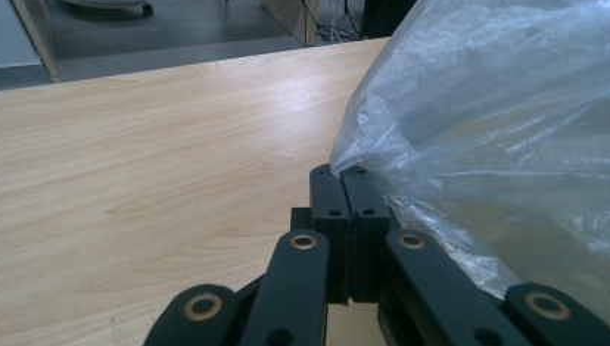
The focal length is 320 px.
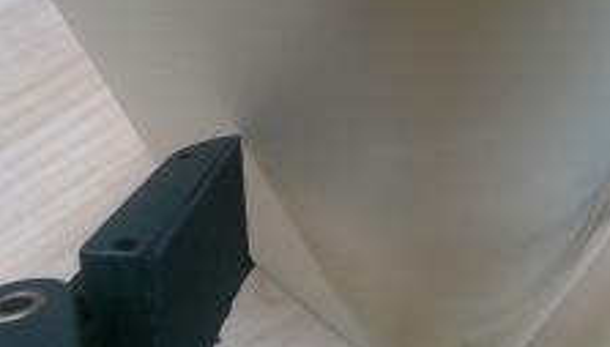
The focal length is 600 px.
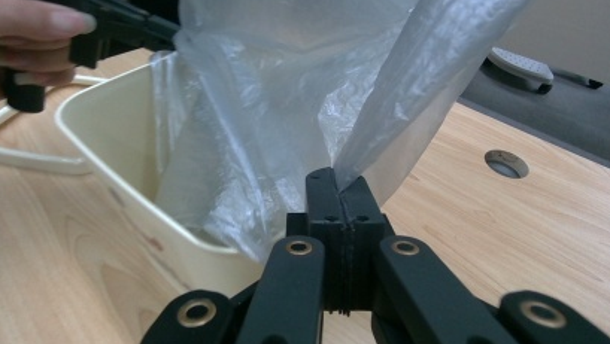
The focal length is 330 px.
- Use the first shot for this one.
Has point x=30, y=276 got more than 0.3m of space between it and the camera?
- no
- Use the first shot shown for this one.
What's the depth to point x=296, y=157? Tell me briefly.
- The camera sees point x=296, y=157 at a depth of 0.306m.
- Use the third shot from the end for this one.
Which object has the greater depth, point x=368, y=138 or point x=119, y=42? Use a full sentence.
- Between point x=368, y=138 and point x=119, y=42, the more distant from the lens is point x=119, y=42.
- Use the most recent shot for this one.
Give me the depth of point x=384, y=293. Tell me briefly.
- The depth of point x=384, y=293 is 0.070m.
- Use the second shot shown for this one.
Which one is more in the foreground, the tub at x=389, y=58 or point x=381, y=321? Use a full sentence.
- Between point x=381, y=321 and the tub at x=389, y=58, the nearer to the camera turns out to be the tub at x=389, y=58.
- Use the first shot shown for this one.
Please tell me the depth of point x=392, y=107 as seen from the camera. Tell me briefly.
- The camera is separated from point x=392, y=107 by 0.111m.
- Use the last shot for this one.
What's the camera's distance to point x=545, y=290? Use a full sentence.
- Relative to the camera, point x=545, y=290 sits at a depth of 0.271m.
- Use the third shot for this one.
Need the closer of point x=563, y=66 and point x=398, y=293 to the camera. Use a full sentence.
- Comparing how far point x=563, y=66 and point x=398, y=293 are from the camera, the nearer is point x=398, y=293.
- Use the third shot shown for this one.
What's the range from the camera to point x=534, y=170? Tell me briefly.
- The camera is separated from point x=534, y=170 by 0.380m.
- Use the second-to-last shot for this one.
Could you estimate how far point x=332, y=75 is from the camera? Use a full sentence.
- Seen from the camera, point x=332, y=75 lies at a depth of 0.070m.
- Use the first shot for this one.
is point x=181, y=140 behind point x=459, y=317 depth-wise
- yes
